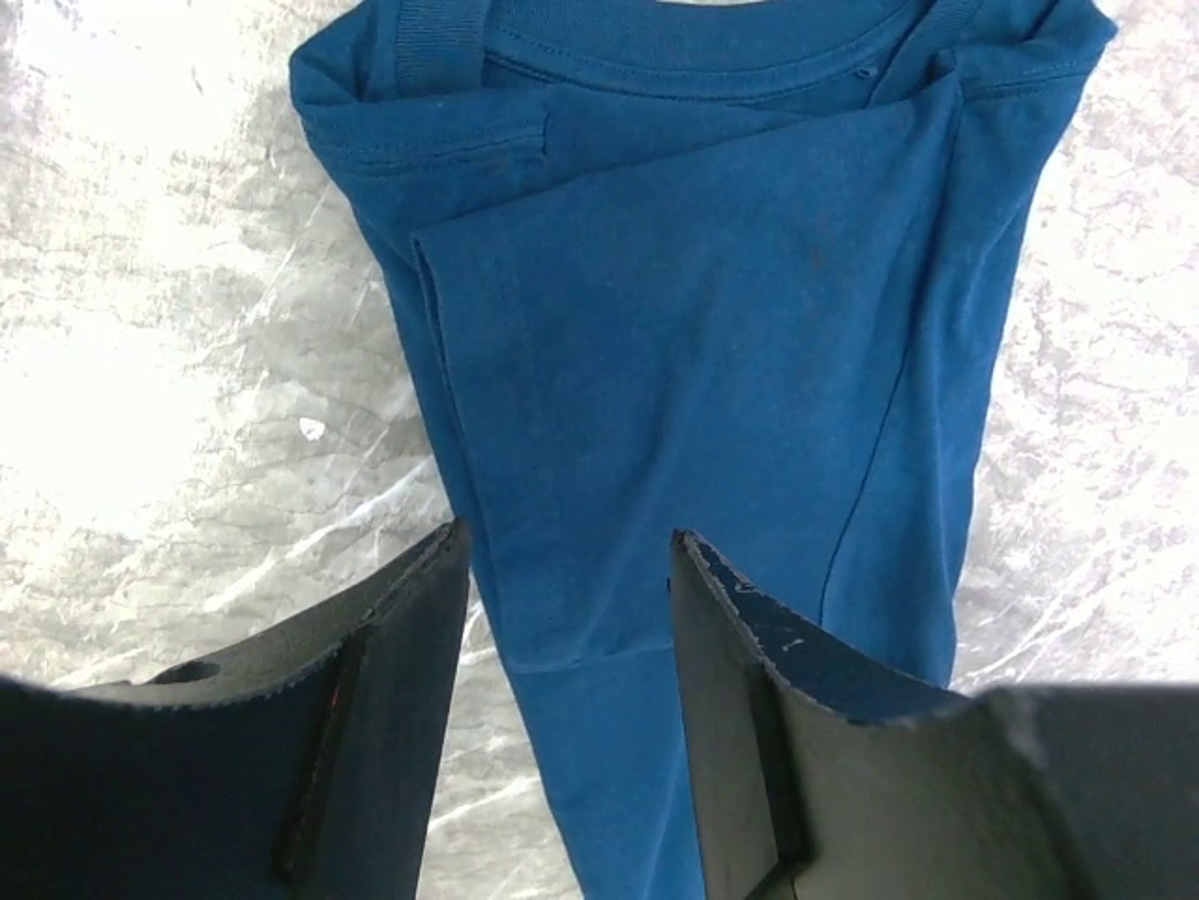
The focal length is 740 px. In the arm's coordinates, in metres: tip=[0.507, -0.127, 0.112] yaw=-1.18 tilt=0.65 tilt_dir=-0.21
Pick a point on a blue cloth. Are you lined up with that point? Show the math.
Blue cloth: at (697, 248)
Where the gripper would land, going straight down: (470, 423)
Gap right in the image ~ 0.075 m
Gap up in the image ~ 0.049 m
Image right, in the arm's axes = (cos(yaw), sin(yaw)) = (cos(-1.18), sin(-1.18)) = (0.381, -0.925)
Image up, in the arm's axes = (-sin(yaw), cos(yaw)) = (0.925, 0.381)
Move = gap right * image right + gap up * image up = 0.075 * (0.381, -0.925) + 0.049 * (0.925, 0.381) = (0.074, -0.051) m
New position = tip + move = (0.507, -0.127) + (0.074, -0.051) = (0.581, -0.178) m
Distance to move = sqrt(0.074**2 + (-0.051)**2) = 0.090 m
Lined up (within 0.02 m)? 0.090 >= 0.02, so no
